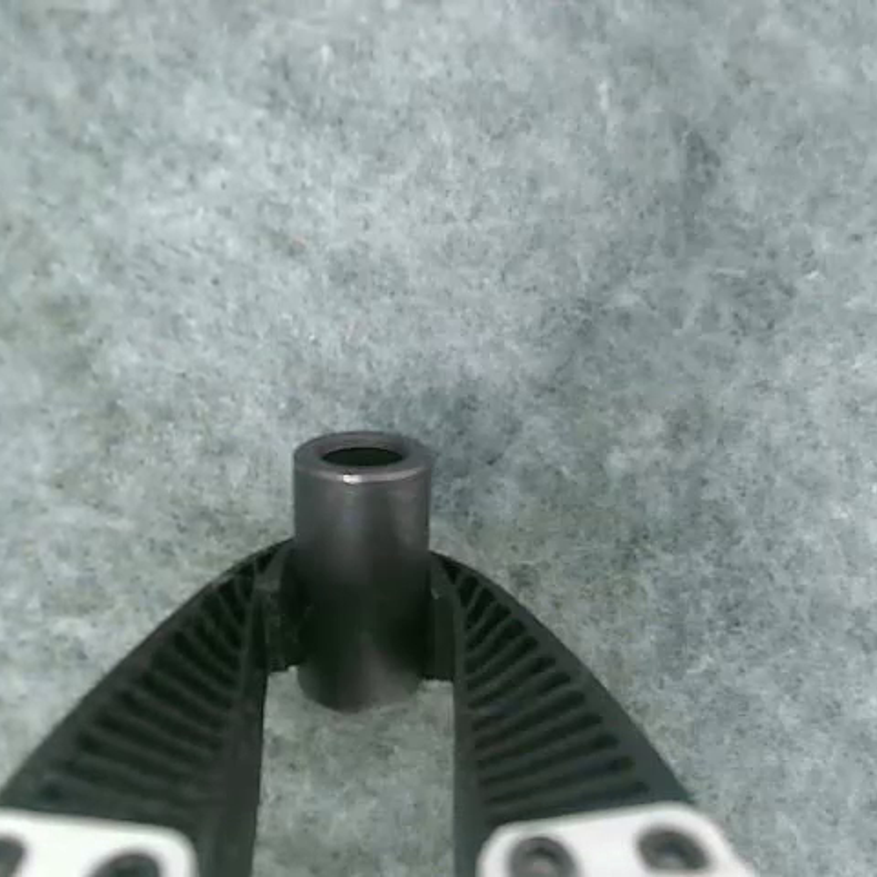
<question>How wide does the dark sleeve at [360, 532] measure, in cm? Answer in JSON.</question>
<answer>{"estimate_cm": 1.8}</answer>
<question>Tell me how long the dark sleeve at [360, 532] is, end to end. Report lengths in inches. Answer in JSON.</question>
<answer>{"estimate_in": 1.6}</answer>
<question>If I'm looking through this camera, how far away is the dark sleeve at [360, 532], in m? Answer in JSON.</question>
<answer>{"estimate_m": 0.109}</answer>
